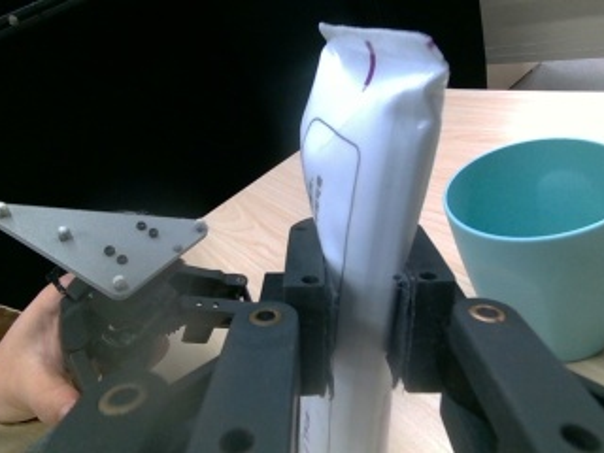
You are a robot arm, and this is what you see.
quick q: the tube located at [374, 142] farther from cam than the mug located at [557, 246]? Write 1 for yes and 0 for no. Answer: 0
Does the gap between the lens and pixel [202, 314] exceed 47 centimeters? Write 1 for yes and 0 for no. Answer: 0
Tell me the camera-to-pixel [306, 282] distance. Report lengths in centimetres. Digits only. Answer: 7.9
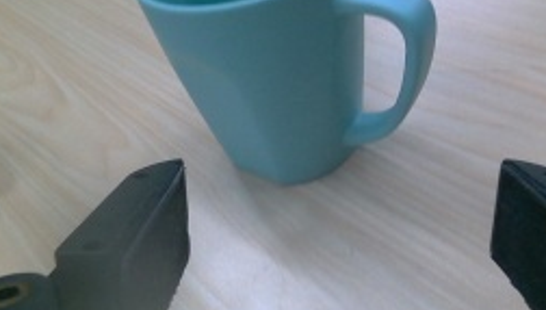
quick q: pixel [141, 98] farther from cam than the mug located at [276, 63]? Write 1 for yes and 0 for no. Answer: 1
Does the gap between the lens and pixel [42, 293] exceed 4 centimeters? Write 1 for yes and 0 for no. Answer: 1
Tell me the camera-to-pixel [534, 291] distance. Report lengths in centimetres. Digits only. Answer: 8.3
